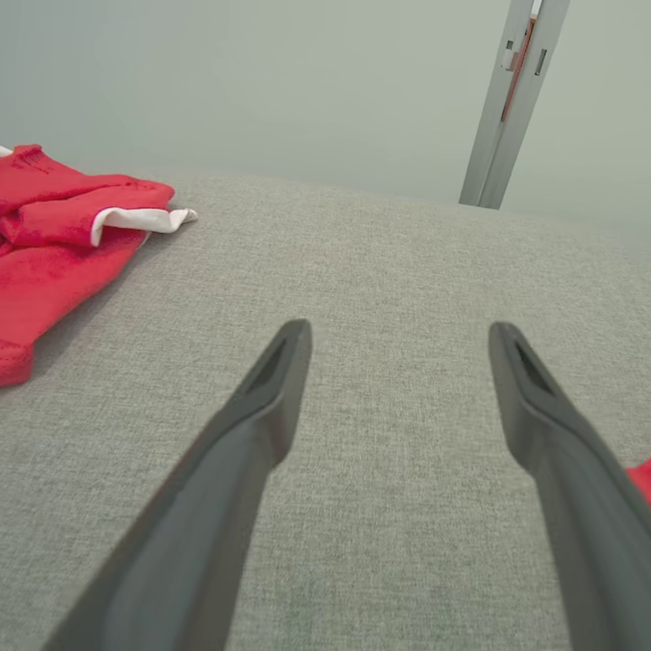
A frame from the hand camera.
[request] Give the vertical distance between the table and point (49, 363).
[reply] It's 0.0 in up.
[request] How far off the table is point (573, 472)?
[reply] Its height is 4.7 in.
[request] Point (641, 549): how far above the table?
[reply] Its height is 4.9 in.
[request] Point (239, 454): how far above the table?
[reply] It's 4.4 in up.
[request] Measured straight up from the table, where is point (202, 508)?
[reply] Its height is 4.4 in.
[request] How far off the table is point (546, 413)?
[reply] Its height is 4.7 in.
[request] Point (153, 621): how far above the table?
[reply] Its height is 4.5 in.
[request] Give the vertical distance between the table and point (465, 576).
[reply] It's 0.0 in up.
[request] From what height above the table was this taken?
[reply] It's 7.1 in up.
